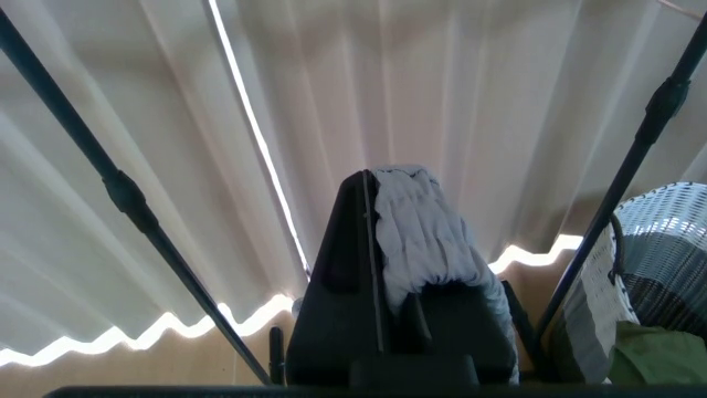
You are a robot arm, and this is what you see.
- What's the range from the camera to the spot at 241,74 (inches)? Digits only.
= 23.9
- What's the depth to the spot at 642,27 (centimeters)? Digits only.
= 66.5
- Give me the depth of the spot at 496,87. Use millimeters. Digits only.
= 716
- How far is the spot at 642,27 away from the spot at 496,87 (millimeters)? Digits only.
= 278
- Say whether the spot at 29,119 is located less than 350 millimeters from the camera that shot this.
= no
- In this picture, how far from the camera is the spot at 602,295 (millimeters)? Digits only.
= 688
